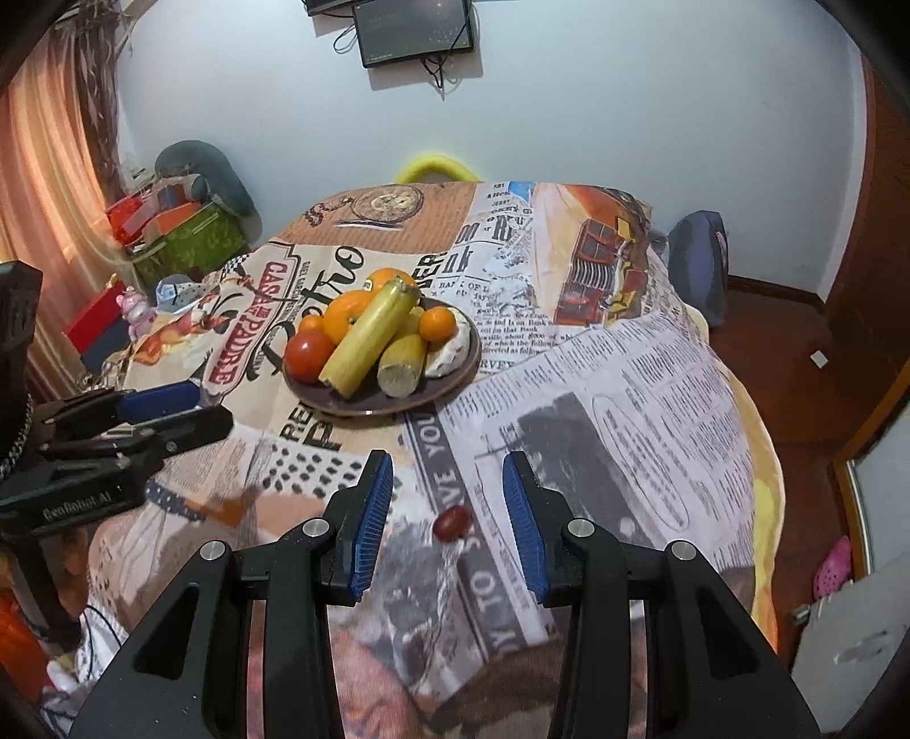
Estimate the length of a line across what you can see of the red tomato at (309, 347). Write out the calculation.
Real size ≈ 5.2 cm
Endpoints: (292, 380), (320, 329)
Size in the image = √((320 − 292)² + (380 − 329)²) = 58 px
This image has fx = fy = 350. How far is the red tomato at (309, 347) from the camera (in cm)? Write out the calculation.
Distance = focal length × real size ÷ size in the image = 350 × 5.2 ÷ 58 = 31.4 cm
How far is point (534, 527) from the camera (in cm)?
8.3
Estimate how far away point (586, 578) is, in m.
0.061
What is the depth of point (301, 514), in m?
0.232
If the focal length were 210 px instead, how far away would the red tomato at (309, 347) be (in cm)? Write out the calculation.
Distance = focal length × real size ÷ size in the image = 210 × 5.2 ÷ 58 = 18.8 cm
